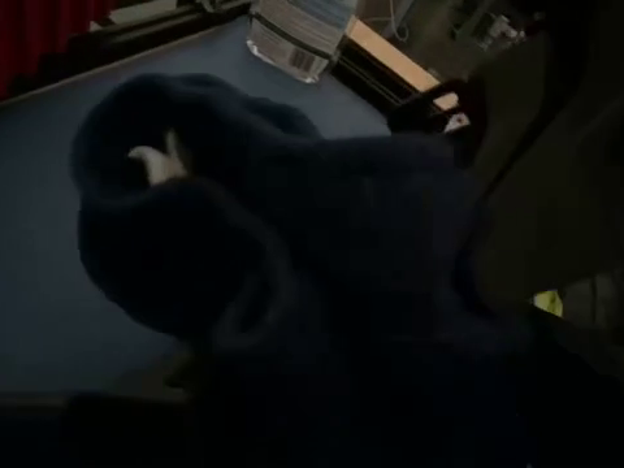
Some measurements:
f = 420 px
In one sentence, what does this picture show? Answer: A dimly lit view of a bunched dark blue cloth, possibly a garment, lying on a blue-grey surface with a clear plastic container behind it.
How far is the garment at (324, 260) to the surface at (354, 100)? Answer: approximately 49.2 centimeters
Camera distance of the garment at (324, 260)? Answer: approximately 8.4 centimeters
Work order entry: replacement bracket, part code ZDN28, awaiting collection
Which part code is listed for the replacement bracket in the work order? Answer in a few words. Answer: ZDN28
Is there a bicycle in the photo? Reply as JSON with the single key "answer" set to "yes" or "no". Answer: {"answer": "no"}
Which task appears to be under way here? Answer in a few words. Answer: Probably handling or folding cloth
Does the surface at (618, 319) lie farther from the camera than the surface at (281, 199)? Answer yes or no. Answer: yes
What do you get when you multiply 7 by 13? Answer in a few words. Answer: 91
